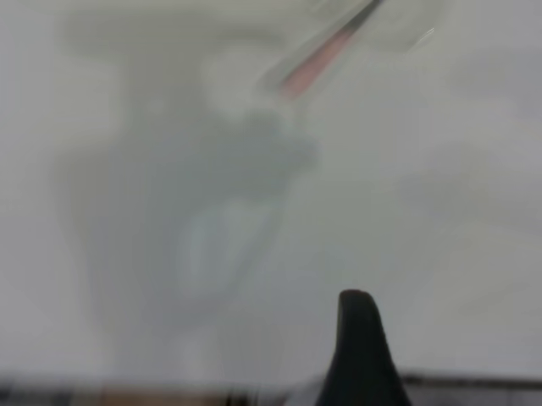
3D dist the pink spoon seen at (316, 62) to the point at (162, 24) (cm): 10
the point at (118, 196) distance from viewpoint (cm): 35
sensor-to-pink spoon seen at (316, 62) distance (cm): 35
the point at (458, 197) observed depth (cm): 39
